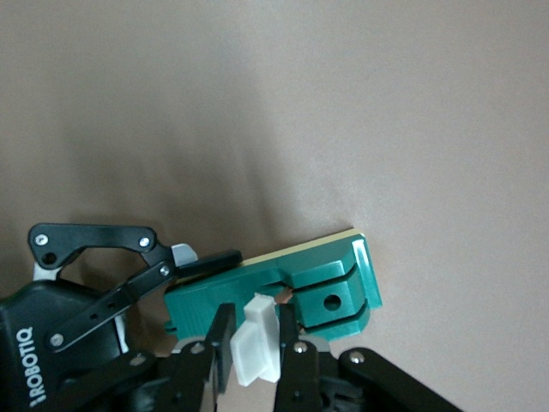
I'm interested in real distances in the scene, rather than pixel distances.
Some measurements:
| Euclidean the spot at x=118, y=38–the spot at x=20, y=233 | 14.2 cm |
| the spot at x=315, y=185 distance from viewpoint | 21.4 cm |
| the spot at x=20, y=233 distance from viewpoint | 21.3 cm |
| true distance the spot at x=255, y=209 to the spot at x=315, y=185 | 4.2 cm |
